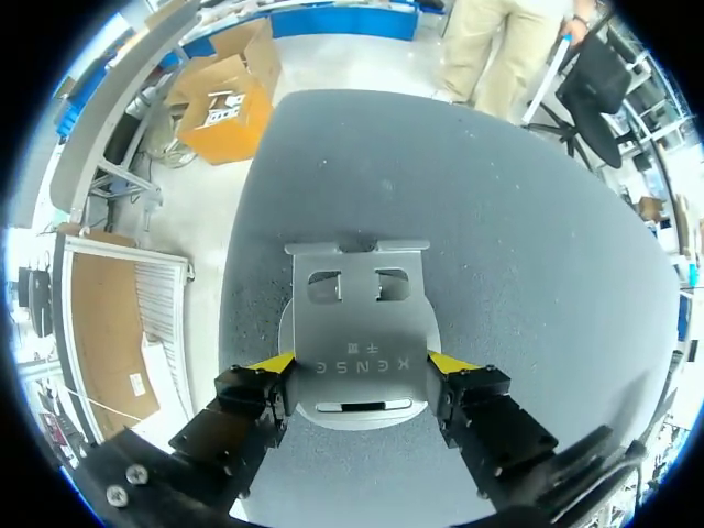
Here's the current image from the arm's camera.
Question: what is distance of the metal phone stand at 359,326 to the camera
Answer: 11 cm.

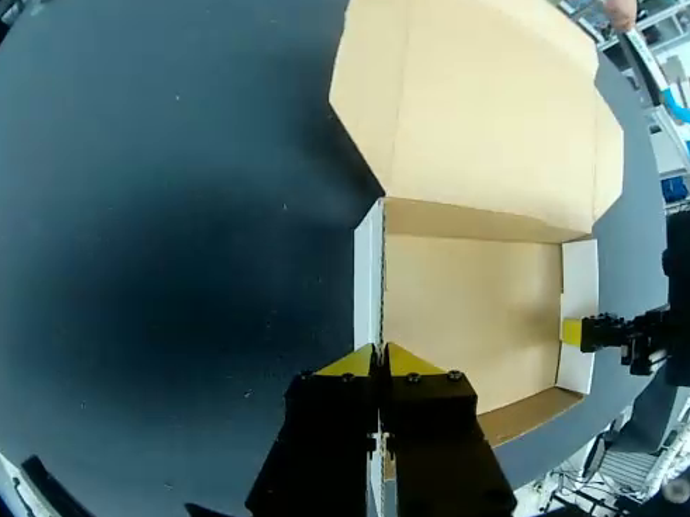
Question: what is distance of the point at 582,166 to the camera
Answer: 16 cm.

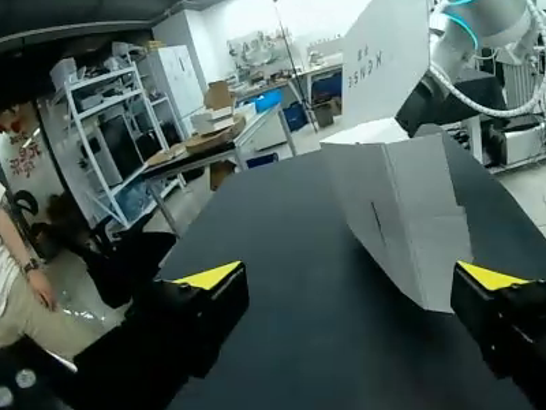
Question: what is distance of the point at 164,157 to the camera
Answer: 179 cm.

